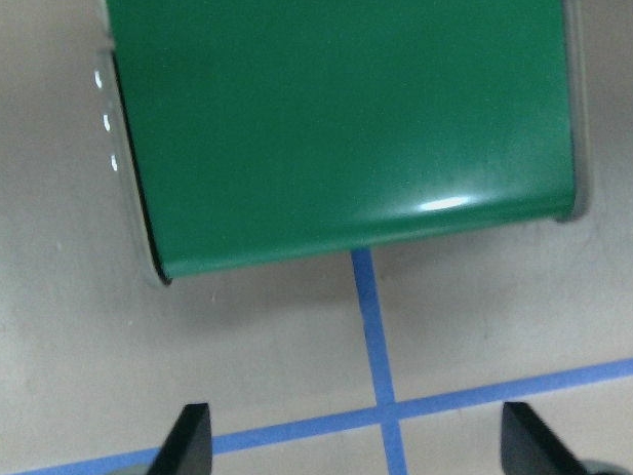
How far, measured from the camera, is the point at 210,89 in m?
0.158

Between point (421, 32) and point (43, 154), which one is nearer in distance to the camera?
point (421, 32)

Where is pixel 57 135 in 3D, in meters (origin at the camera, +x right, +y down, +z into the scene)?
(-0.122, -0.048, 0.225)

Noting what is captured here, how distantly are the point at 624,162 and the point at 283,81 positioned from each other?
188 mm

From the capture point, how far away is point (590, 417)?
257mm

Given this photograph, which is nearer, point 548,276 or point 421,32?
point 421,32

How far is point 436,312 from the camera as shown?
0.245 meters

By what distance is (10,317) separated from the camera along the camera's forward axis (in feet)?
0.768

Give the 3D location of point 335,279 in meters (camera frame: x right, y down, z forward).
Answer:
(0.010, 0.021, 0.240)

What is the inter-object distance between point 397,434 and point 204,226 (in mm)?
162

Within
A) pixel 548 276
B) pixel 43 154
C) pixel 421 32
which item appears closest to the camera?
pixel 421 32

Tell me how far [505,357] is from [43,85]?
0.265 metres

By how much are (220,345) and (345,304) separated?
67 millimetres

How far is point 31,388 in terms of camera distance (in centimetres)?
23.9

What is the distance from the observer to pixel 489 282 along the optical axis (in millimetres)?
244

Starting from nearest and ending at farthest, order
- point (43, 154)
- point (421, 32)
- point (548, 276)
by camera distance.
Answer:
point (421, 32) → point (43, 154) → point (548, 276)

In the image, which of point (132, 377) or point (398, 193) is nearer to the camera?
point (398, 193)

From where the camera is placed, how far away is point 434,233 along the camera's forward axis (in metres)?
0.172

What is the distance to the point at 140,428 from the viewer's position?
24.5 cm

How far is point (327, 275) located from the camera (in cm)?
23.9

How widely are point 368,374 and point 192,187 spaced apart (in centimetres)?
14.1

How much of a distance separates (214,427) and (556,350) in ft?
0.605

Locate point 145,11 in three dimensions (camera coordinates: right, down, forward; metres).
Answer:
(-0.055, -0.073, 0.153)
